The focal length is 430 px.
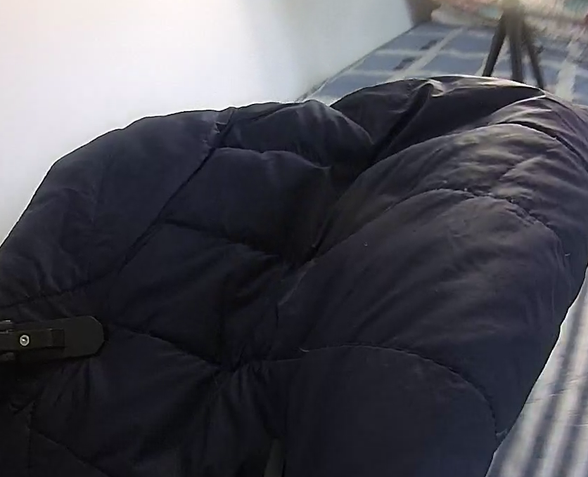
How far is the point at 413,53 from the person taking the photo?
904 mm

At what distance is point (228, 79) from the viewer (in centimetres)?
60.9

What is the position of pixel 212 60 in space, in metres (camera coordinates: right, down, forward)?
(-0.120, -0.262, 0.581)

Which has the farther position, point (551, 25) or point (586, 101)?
point (551, 25)

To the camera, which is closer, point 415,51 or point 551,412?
point 551,412

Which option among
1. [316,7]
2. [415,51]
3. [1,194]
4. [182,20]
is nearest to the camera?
[1,194]

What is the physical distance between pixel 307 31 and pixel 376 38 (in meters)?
0.237

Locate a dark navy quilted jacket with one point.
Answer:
[302, 301]

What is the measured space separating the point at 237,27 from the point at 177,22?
0.107 meters

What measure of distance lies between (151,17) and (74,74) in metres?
0.131

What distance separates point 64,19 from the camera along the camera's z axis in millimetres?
404

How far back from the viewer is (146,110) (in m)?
0.518

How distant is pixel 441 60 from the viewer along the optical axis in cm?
82.0

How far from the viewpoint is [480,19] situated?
37.82 inches

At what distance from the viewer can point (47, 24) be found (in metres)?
0.390

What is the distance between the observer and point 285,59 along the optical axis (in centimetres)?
68.9

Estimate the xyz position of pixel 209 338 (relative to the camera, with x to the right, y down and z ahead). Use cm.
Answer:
(-3.0, 3.5, 14.9)

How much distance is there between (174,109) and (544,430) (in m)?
0.545
